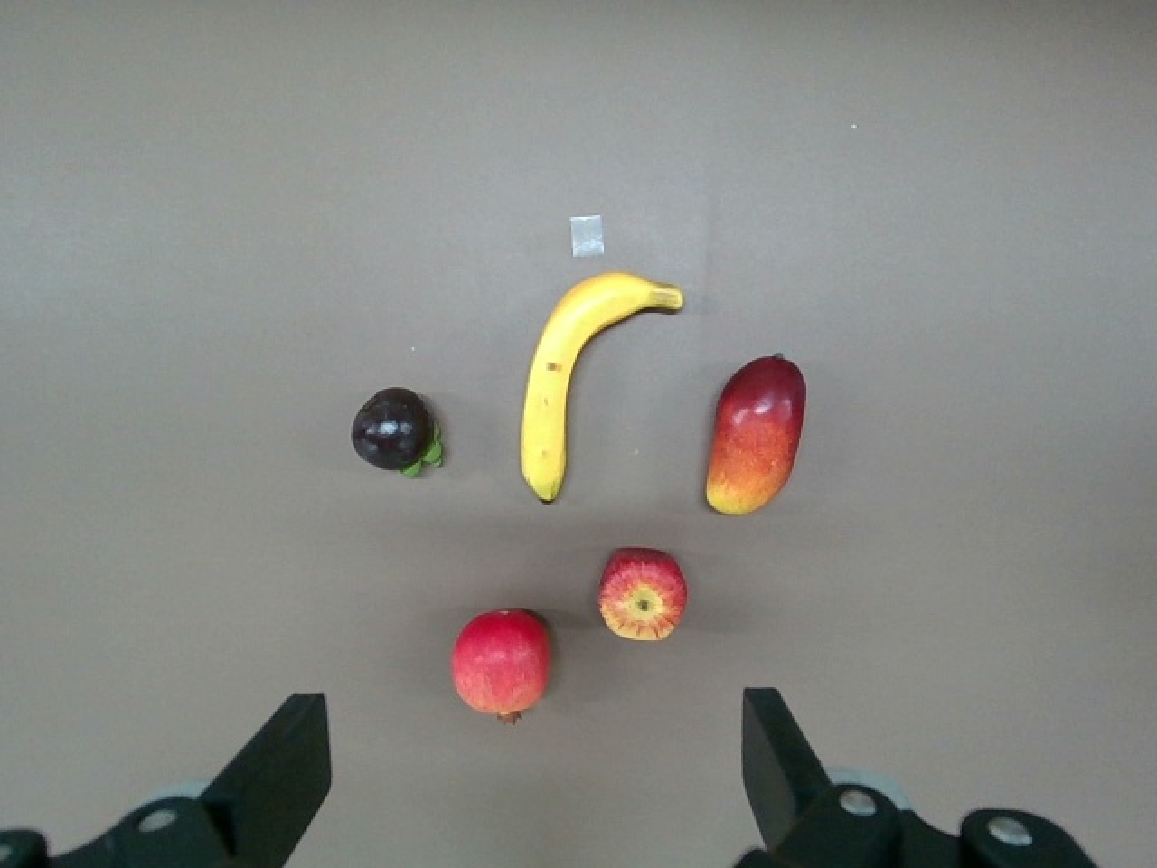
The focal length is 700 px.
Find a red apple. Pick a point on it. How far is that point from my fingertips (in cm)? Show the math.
Where the fingertips would meet: pixel (540, 706), depth ≈ 16.4 cm
Red apple: pixel (640, 588), depth ≈ 50.6 cm
Ahead = object depth - fingertip depth = 50.6 - 16.4 = 34.2 cm
Right of the fingertips ≈ 5.1 cm
Down from the fingertips ≈ 4.4 cm
Distance = √(ahead² + right² + down²) = √(34.2² + 5.1² + 4.4²) = 34.9 cm
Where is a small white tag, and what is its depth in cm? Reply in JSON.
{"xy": [584, 226], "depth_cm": 53.6}
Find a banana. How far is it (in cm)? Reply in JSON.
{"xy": [604, 299], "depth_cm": 51.1}
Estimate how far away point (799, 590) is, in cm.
56.2
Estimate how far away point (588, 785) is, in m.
0.592
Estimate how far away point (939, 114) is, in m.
0.514
